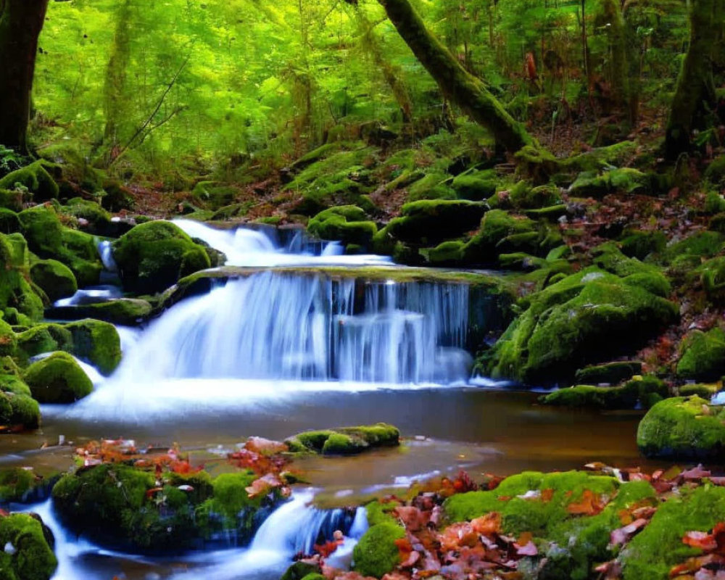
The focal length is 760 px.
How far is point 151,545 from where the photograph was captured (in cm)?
465

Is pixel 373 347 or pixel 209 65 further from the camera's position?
pixel 209 65

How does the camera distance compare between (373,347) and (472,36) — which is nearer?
(373,347)

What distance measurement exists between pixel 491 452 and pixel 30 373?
519 centimetres

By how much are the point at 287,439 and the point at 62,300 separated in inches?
274

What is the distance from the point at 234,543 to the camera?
15.4 feet

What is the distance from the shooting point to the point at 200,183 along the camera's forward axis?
71.5ft

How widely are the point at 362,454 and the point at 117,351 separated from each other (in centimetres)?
507

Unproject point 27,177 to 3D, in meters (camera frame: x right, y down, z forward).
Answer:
(-6.31, -2.12, 14.27)

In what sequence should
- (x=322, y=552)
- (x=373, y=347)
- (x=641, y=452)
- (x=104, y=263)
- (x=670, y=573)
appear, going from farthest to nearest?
(x=104, y=263) → (x=373, y=347) → (x=641, y=452) → (x=322, y=552) → (x=670, y=573)

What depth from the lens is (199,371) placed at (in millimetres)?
10008

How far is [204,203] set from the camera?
67.4ft

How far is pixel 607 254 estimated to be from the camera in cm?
1038

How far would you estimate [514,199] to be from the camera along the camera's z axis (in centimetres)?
1365

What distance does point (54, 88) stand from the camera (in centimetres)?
1775

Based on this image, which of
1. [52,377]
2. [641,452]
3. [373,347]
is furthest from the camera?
[373,347]

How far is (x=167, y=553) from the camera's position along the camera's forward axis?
4629 millimetres

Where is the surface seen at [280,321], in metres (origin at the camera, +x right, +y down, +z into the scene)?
(-1.13, 0.43, 10.38)

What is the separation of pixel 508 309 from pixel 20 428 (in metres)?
6.09

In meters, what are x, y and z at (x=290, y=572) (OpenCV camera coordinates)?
(-0.38, 1.50, 4.02)

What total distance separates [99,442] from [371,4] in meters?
14.9

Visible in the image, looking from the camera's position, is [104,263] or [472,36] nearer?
[104,263]

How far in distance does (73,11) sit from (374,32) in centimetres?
673
